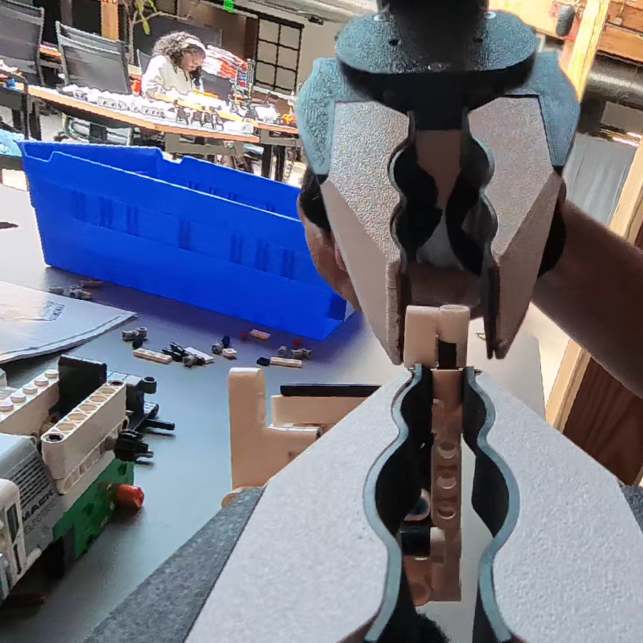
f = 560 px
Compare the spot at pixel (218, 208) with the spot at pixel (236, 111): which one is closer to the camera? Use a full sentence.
Between the spot at pixel (218, 208) and the spot at pixel (236, 111), the one closer to the camera is the spot at pixel (218, 208).
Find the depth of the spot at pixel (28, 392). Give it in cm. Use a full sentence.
Looking through the camera, the spot at pixel (28, 392) is about 25.1 cm away.
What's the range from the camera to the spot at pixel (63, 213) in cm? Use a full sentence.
Seen from the camera, the spot at pixel (63, 213) lies at a depth of 58.2 cm.
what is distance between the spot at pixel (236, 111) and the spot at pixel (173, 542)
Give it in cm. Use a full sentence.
The 3D distance between the spot at pixel (236, 111) and the spot at pixel (173, 542) comes to 446.5 cm.
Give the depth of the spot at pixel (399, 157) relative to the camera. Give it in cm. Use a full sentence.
The depth at the spot at pixel (399, 157) is 18.8 cm.
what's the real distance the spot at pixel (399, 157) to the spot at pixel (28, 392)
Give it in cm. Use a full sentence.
A string stretched from the spot at pixel (399, 157) to the spot at pixel (28, 392) would measure 17.1 cm.
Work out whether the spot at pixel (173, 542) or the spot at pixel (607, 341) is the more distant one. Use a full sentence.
Between the spot at pixel (173, 542) and the spot at pixel (607, 341), the more distant from the lens is the spot at pixel (607, 341).
